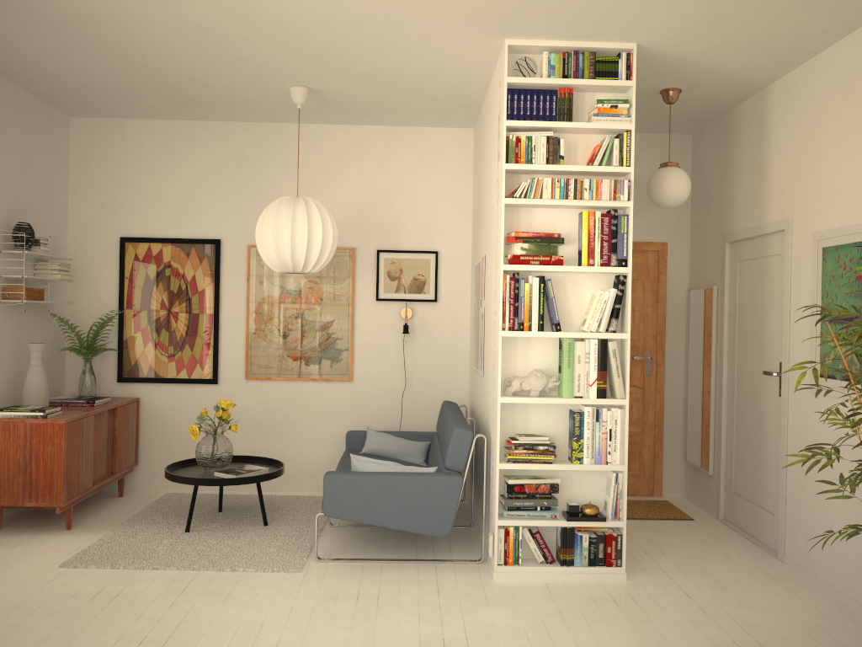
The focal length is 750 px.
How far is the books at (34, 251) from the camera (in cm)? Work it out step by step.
Endpoints: (15, 249), (50, 252)
Actual size ≈ 23.9 cm
Apparent size = √((50 - 15)² + (252 - 249)²) = 35 px
Distance = focal length × actual size / apparent size = 750 × 23.9 / 35 = 512.1 cm
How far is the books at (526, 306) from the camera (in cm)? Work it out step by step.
Endpoints: (527, 282), (526, 331)
Actual size ≈ 27.1 cm
Apparent size = √((527 - 526)² + (331 - 282)²) = 49 px
Distance = focal length × actual size / apparent size = 750 × 27.1 / 49 = 414.8 cm
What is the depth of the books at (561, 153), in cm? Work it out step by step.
Endpoints: (561, 139), (561, 165)
Actual size ≈ 14.1 cm
Apparent size = 165 - 139 = 26 px
Distance = focal length × actual size / apparent size = 750 × 14.1 / 26 = 406.7 cm
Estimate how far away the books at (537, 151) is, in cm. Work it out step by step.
Endpoints: (537, 134), (536, 164)
Actual size ≈ 16.4 cm
Apparent size = √((537 - 536)² + (164 - 134)²) = 30 px
Distance = focal length × actual size / apparent size = 750 × 16.4 / 30 = 410.0 cm
